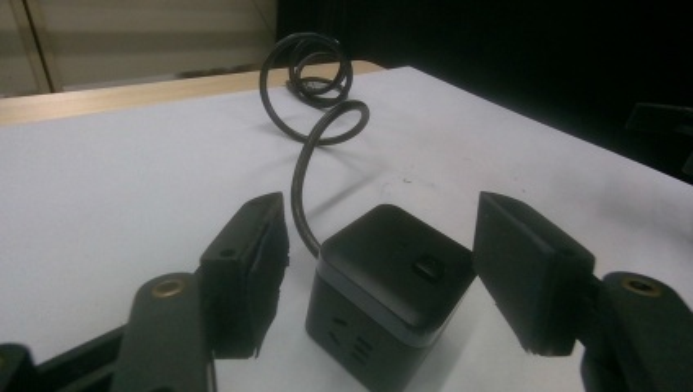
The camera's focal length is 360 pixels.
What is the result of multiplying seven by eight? Fifty-six
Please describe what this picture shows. A black cube-shaped power socket with a coiled dark cable rests on a white surface, with the two dark fingers of a gripper in the foreground.
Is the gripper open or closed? Open
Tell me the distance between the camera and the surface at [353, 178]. Approx. 309 mm
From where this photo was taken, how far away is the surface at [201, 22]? Approx. 1392 mm
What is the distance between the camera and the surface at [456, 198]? Approx. 317 mm
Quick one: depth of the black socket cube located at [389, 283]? Approx. 143 mm
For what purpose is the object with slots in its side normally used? Supplying power to electrical devices
